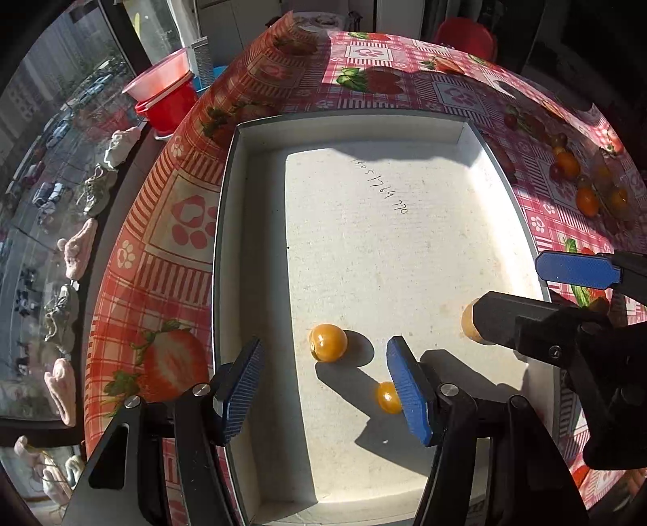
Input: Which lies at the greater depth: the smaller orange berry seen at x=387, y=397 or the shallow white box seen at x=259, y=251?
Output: the shallow white box
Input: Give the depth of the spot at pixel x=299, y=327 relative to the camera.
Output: ~152 mm
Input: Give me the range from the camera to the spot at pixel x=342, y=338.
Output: ~133 mm
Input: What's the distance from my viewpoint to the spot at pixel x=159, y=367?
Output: ~136 mm
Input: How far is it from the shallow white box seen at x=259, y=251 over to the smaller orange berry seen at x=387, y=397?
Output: ~125 mm
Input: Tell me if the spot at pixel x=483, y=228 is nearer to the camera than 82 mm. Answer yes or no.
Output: no
